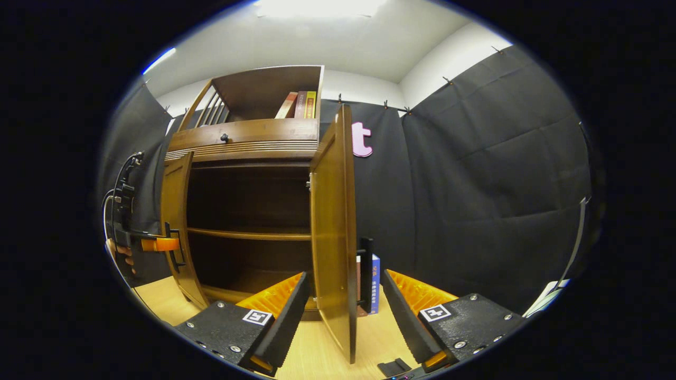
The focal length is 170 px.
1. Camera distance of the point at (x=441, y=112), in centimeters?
about 80 centimeters
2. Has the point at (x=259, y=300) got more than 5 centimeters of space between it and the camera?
yes
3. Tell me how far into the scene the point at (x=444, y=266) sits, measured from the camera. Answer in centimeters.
about 69 centimeters
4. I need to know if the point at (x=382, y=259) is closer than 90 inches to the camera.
yes
